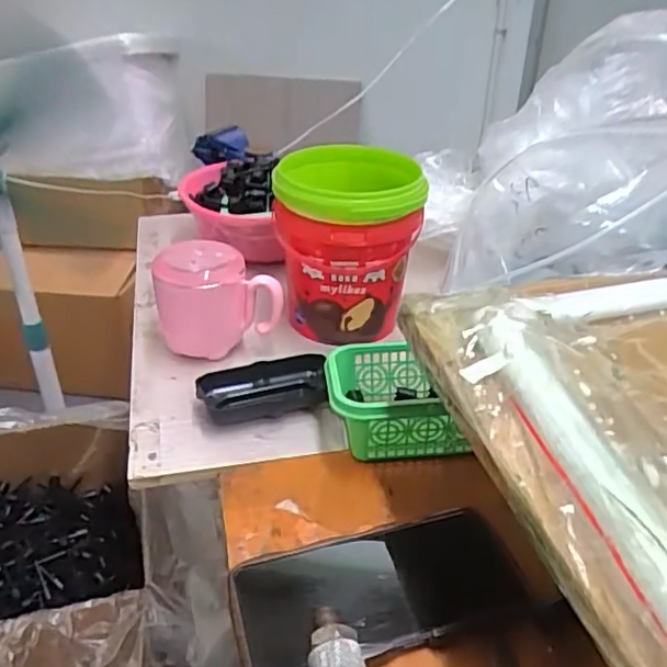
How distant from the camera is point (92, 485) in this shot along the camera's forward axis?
38.06 inches

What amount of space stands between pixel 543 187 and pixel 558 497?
1.462 ft

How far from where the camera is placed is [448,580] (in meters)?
0.408

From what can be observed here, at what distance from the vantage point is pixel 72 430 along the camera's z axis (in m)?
0.901

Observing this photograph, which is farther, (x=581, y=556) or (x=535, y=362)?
(x=535, y=362)

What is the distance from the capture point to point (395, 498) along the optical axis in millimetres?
456

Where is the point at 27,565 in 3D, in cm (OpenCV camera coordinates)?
(-38.2, 29.0, 81.9)

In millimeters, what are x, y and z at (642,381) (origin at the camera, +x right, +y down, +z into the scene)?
(163, 25, 347)

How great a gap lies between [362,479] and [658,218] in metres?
0.276

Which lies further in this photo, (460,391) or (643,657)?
(460,391)

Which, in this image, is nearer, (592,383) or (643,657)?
(643,657)

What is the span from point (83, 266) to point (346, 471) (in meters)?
1.191

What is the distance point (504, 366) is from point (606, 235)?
16.9 centimetres

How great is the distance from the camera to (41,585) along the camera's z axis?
0.809m

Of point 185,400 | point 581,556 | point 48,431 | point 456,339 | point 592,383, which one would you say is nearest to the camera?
point 581,556

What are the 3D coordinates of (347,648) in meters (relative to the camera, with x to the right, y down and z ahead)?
(0.006, 0.137, 0.286)

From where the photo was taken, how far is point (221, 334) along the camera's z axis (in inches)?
22.85

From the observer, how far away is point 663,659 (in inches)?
8.26

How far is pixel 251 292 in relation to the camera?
56.2cm

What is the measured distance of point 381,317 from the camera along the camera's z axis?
0.603 m

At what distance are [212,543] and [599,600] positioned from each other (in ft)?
1.914

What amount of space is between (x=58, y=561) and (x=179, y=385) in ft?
1.412

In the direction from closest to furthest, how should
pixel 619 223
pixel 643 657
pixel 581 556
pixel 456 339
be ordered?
pixel 643 657 → pixel 581 556 → pixel 456 339 → pixel 619 223
